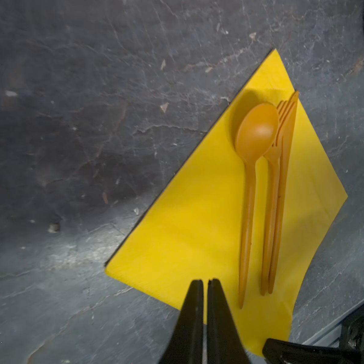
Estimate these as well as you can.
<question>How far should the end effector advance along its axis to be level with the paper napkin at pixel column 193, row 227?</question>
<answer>Along the gripper's pointing direction, the paper napkin at pixel column 193, row 227 lies ahead of the fingertips by 6.6 centimetres.</answer>
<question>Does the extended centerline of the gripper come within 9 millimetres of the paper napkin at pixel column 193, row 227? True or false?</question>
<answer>False</answer>
